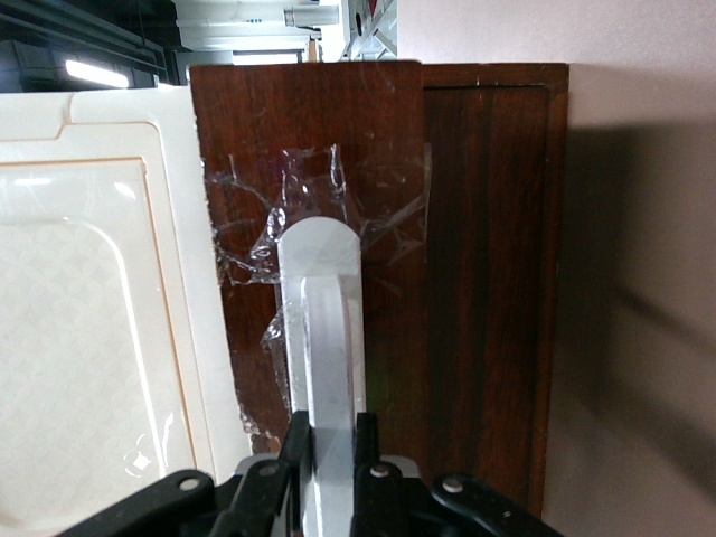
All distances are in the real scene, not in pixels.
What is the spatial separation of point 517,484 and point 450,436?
7.3 cm

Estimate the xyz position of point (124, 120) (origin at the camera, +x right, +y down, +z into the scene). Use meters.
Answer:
(-0.132, -0.086, 0.240)

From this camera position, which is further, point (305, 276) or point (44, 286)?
point (44, 286)

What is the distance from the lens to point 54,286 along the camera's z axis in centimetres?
26.0

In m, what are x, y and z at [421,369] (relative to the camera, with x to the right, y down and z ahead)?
(0.025, 0.039, 0.180)

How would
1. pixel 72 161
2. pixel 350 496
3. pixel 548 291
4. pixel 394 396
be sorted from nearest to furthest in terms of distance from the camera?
pixel 350 496 → pixel 394 396 → pixel 72 161 → pixel 548 291

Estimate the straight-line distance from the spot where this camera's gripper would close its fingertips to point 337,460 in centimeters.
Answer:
2.2

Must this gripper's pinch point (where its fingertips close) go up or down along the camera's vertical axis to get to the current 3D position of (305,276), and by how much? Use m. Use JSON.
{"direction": "up", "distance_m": 0.052}

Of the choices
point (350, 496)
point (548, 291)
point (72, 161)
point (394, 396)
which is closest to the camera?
point (350, 496)

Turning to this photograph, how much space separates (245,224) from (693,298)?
18.5cm

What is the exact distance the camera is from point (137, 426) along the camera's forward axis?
289 mm

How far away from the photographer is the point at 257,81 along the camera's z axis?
14.2 cm

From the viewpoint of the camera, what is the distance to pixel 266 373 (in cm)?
17.5

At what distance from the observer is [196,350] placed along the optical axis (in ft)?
0.92

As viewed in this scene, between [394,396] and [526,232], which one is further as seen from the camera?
[526,232]

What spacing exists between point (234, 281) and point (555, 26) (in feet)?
0.81

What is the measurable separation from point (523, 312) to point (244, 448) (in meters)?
0.21

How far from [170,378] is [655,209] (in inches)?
11.40

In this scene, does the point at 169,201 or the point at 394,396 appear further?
the point at 169,201

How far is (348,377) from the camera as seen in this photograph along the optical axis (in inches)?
5.46

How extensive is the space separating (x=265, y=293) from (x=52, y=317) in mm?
185

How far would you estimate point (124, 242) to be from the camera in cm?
25.7

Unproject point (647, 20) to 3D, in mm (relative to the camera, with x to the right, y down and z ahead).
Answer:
(127, -113, 193)

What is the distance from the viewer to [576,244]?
10.17 inches

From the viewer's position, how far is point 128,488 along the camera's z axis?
0.988 feet

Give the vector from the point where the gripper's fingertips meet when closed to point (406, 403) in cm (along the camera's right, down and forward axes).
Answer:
(3.1, 0.2, 2.0)

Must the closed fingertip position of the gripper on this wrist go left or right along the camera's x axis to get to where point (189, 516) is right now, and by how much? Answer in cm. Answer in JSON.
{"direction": "left", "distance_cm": 2.7}
